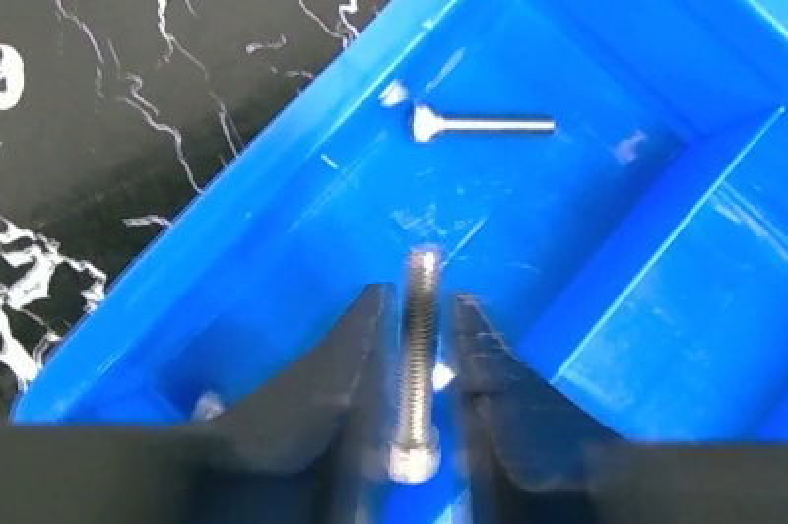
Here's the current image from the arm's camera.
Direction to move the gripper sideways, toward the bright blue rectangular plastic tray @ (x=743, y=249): right.
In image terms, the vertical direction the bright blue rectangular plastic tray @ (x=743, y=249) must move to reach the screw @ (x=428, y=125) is up.
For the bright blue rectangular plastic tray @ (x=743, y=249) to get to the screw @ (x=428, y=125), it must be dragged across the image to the left.
